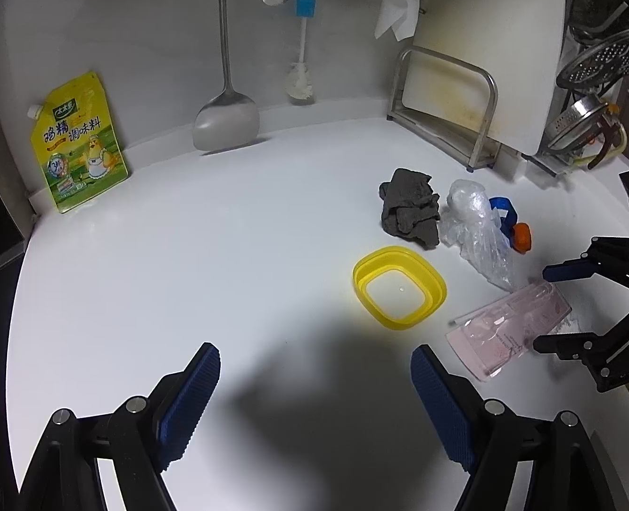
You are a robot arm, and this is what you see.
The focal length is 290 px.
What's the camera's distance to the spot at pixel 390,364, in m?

0.193 meters

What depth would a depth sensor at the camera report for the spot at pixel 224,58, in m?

0.276 meters

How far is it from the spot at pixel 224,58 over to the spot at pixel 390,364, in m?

0.364 meters

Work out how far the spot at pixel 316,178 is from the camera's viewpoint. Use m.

0.351 meters

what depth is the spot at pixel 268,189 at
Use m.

0.330 meters

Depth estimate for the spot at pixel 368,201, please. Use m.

0.324 meters

